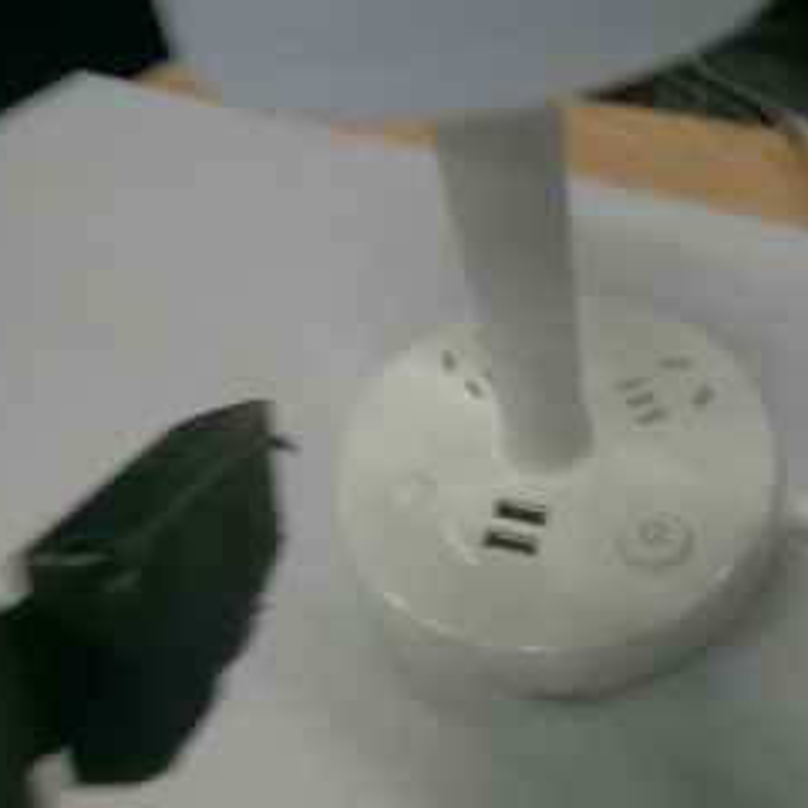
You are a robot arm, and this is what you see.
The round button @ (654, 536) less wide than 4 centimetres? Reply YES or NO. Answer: YES
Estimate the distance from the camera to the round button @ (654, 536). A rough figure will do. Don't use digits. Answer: seventeen centimetres
